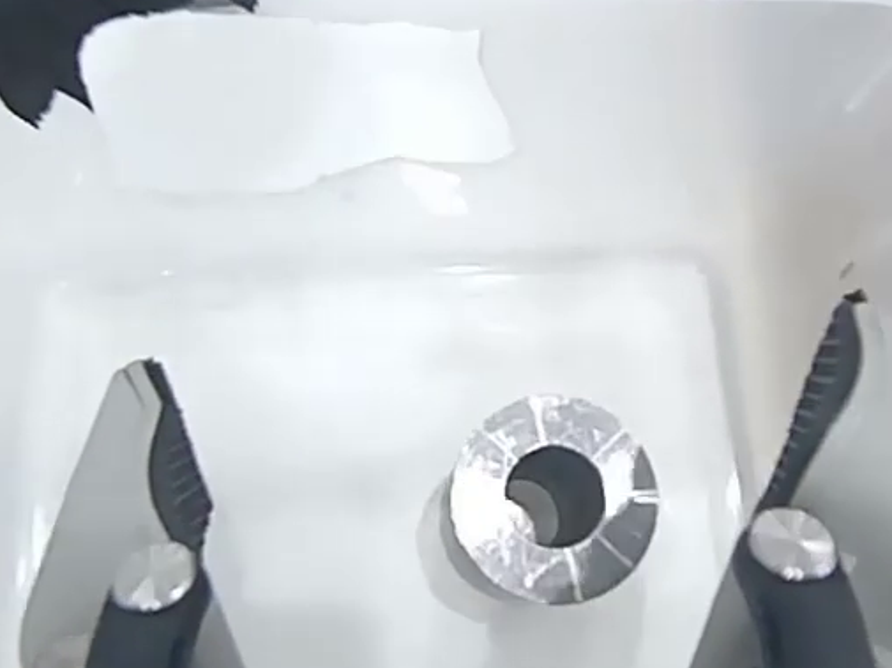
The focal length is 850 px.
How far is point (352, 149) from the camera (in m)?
0.17
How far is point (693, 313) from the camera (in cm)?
21.7
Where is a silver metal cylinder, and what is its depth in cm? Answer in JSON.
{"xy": [546, 502], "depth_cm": 16.0}
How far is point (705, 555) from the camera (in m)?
0.20
